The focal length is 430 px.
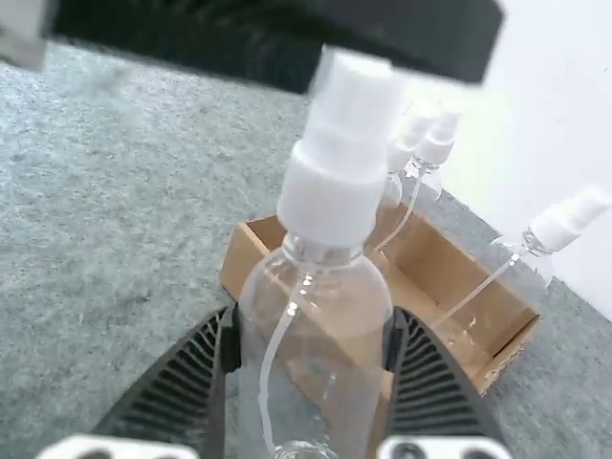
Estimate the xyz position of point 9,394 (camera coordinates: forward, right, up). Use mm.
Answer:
(197, -141, -75)

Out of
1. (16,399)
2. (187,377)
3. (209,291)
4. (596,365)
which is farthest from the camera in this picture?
(596,365)

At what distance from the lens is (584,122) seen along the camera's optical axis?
1.314 feet

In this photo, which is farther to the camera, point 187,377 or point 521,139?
point 521,139

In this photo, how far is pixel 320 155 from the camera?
86mm

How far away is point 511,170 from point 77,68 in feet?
1.46

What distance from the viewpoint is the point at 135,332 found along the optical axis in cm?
23.9

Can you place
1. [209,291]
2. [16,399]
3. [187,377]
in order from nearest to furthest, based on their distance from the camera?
[187,377]
[16,399]
[209,291]

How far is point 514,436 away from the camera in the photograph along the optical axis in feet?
0.92

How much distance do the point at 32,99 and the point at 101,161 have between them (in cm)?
9.2

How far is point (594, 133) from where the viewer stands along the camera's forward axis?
0.40m

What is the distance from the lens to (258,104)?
0.49 m

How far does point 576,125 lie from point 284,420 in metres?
0.41

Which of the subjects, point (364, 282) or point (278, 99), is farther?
point (278, 99)

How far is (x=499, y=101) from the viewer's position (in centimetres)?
44.8

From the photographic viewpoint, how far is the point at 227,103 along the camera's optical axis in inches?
18.21

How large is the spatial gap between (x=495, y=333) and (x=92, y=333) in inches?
10.59

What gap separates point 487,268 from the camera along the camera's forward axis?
30.3 centimetres

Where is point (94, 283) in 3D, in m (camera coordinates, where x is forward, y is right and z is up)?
(0.252, -0.129, -0.031)

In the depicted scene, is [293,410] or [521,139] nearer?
[293,410]

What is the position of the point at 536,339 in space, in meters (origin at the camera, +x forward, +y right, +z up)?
(0.353, 0.181, -0.089)

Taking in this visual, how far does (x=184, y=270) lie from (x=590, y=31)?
15.62 inches

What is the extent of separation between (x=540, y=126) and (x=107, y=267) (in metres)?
0.41
